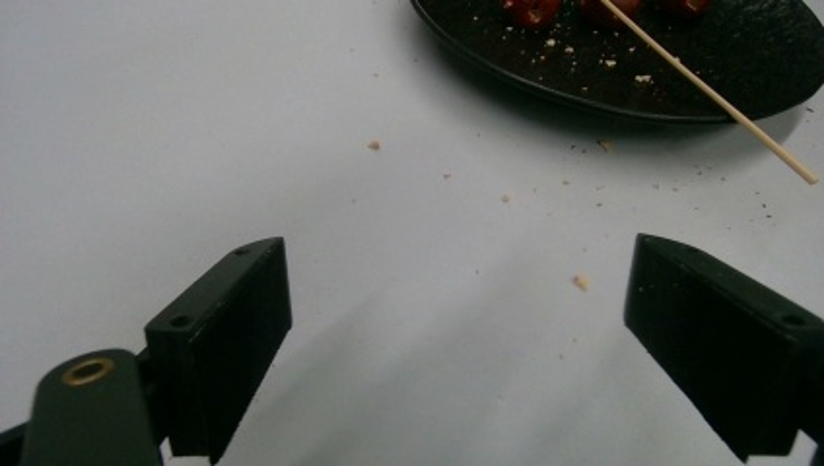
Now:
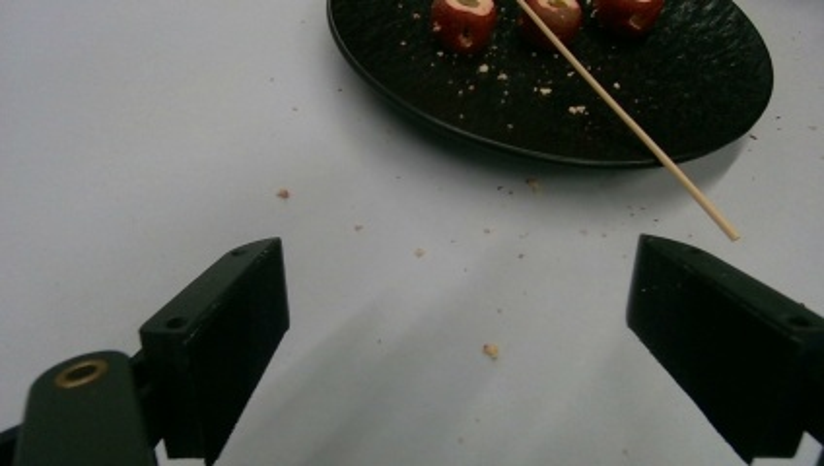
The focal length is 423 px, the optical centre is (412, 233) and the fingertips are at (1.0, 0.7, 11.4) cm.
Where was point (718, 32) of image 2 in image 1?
[771, 13]
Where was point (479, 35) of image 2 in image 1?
[547, 11]
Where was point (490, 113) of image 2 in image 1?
[564, 78]
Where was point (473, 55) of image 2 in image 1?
[539, 31]
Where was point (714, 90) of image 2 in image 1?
[773, 63]
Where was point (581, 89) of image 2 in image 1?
[644, 62]
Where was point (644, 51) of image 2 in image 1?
[699, 31]
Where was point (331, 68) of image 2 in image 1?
[408, 40]
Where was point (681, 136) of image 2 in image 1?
[747, 100]
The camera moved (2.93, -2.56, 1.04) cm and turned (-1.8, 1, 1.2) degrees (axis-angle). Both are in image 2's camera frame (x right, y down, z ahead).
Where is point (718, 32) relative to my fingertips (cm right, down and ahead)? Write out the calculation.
Same point in image 1: (771, 13)
Lens distortion: small
Corrected for the turn = (771, 13) rotated by (1.8, -1, -1.2) degrees = (760, -8)
Parallax in x = 760 − 718 = 42 px
Pixels from centre = 760 − 412 = 348 px
Depth = (focal length × move right − pixels from centre × move ahead) ÷ parallax = (423 × 2.93 − 348 × 1.04) ÷ 42 = (1239.39 − 361.92) ÷ 42 = 877.47 ÷ 42 = 20.9 cm
Right of the camera ≈ 15.3 cm
Down from the camera ≈ -10.1 cm
From the fingertips = (right, down, depth) − fingertips = (15.3, -10.1, 20.9) − (1.0, 0.7, 11.4) = (14.3, -10.8, 9.5) cm
Would closing now pinch that exact spot? no
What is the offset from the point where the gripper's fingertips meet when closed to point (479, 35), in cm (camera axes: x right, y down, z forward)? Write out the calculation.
Same point in image 1: (547, 11)
Lens distortion: small
Corrected for the turn = (547, 11) rotated by (1.8, -1, -1.2) degrees = (536, -8)
Parallax in x = 536 − 479 = 57 px
Pixels from centre = 536 − 412 = 124 px
Depth = (focal length × move right − pixels from centre × move ahead) ÷ parallax = (423 × 2.93 − 124 × 1.04) ÷ 57 = (1239.39 − 128.96) ÷ 57 = 1110.43 ÷ 57 = 19.5 cm
Right of the camera = (x − centre x) × depth ÷ focal length = (479 − 412) × 19.5 ÷ 423 = 3.1 cm
Down from the camera = (y − centre y) × depth ÷ focal length = (35 − 233) × 19.5 ÷ 423 = -9.1 cm
From the fingertips = (right, down, depth) − fingertips = (3.1, -9.1, 19.5) − (1.0, 0.7, 11.4) = (2.1, -9.8, 8.1) cm
Would closing now pinch that exact spot? no
